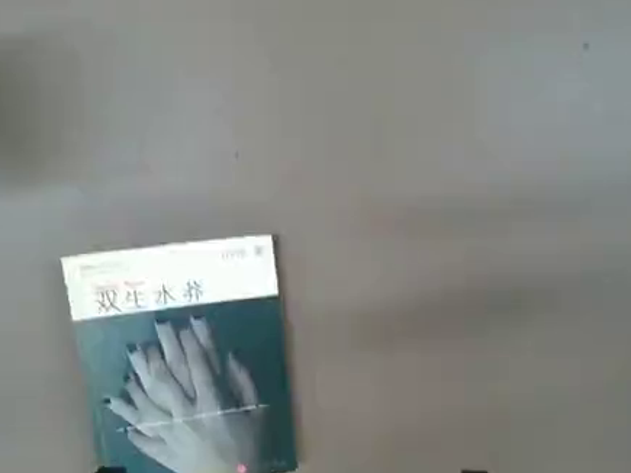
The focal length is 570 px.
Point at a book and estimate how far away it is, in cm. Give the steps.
Location: (177, 322)
Opposite edges: (86, 382), (284, 353)
Size in pixels = √((284 - 86)² + (382 - 353)²) = 200 px
Physical size ≈ 16.1 cm
Distance = focal length × physical size / size in pixels = 570 × 16.1 / 200 = 45.9 cm
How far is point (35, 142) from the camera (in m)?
0.445
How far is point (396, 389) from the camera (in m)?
0.503
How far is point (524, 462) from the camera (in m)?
0.523
